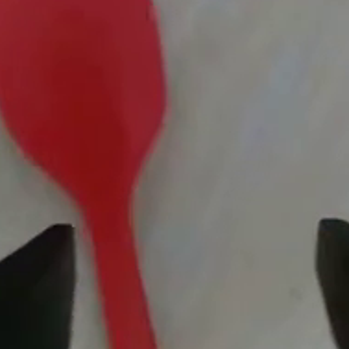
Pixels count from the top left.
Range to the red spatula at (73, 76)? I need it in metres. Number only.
0.128
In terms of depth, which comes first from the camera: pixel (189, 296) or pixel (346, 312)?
pixel (346, 312)
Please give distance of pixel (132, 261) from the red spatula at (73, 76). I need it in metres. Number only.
0.045
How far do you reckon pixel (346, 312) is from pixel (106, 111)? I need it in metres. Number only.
0.065
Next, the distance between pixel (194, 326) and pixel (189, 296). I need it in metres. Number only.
0.008
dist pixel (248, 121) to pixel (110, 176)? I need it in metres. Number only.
0.037
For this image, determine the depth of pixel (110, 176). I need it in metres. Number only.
0.135
